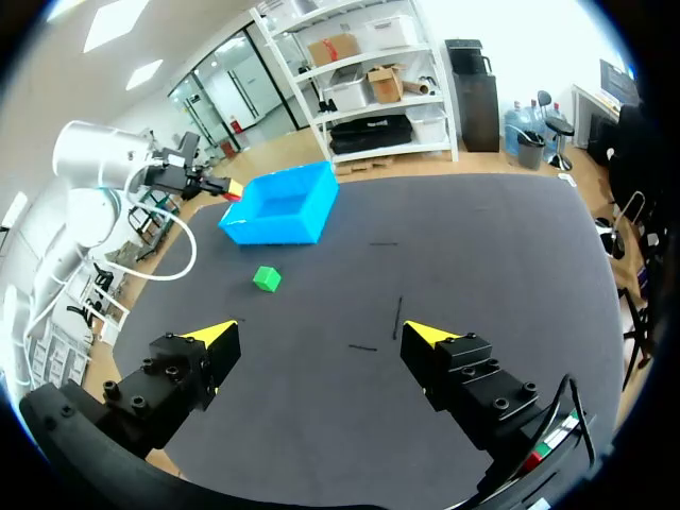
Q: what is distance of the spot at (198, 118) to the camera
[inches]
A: 135.1 inches
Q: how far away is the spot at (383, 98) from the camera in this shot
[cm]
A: 130.4 centimetres
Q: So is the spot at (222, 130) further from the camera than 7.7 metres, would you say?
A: no
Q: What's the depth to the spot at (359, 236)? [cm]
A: 37.8 centimetres
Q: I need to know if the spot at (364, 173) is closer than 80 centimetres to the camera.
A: no
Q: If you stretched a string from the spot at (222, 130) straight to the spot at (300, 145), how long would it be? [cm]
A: 212.6 centimetres
